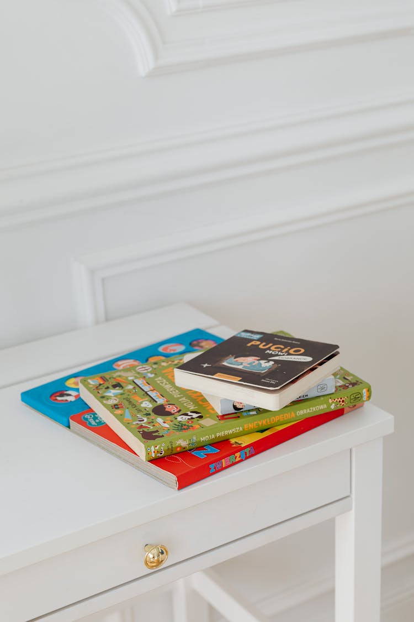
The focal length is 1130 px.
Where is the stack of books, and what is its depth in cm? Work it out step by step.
Position in the image: (203, 401)
Edges: (26, 403), (367, 383)
Span in pixels = √((367 − 26)² + (403 − 383)²) = 342 px
Actual span ≈ 39.1 cm
Distance from the camera = focal length × actual span / span in pixels = 1130 × 39.1 / 342 = 129.2 cm
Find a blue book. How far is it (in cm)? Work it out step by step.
Position in the image: (67, 386)
Edges: (31, 407), (216, 336)
Span in pixels = √((216 − 31)² + (407 − 336)²) = 198 px
Actual span ≈ 25.1 cm
Distance from the camera = focal length × actual span / span in pixels = 1130 × 25.1 / 198 = 143.2 cm
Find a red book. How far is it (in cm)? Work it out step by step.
Position in the image: (197, 458)
Edges: (73, 430), (360, 406)
Span in pixels = √((360 − 73)² + (430 − 406)²) = 288 px
Actual span ≈ 32.0 cm
Distance from the camera = focal length × actual span / span in pixels = 1130 × 32.0 / 288 = 125.6 cm
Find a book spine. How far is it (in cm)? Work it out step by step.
Position in the image: (264, 419)
Edges: (145, 453), (370, 389)
Span in pixels = √((370 − 145)² + (453 − 389)²) = 234 px
Actual span ≈ 26.4 cm
Distance from the camera = focal length × actual span / span in pixels = 1130 × 26.4 / 234 = 127.5 cm
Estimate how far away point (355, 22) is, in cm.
180.8
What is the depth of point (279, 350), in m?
1.341
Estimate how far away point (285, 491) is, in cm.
130.6
